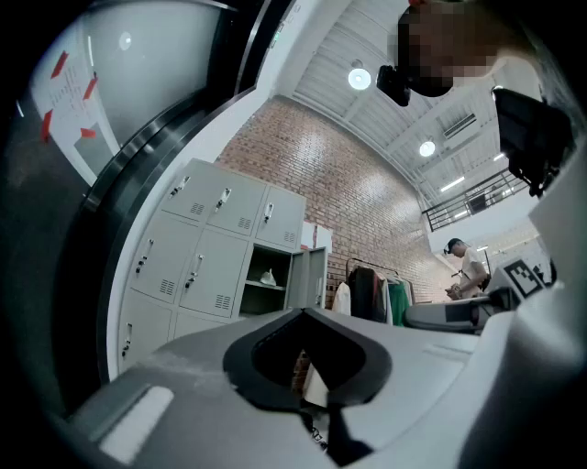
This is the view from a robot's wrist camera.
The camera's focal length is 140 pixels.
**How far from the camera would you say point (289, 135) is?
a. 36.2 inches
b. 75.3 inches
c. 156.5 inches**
b

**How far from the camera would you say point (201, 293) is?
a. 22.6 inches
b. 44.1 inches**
a

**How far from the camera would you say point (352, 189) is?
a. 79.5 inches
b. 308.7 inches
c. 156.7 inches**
a

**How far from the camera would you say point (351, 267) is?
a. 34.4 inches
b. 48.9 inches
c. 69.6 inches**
b

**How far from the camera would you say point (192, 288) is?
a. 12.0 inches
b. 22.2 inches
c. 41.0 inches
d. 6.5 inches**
b

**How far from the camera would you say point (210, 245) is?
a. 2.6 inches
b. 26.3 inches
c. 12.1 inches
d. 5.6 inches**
b

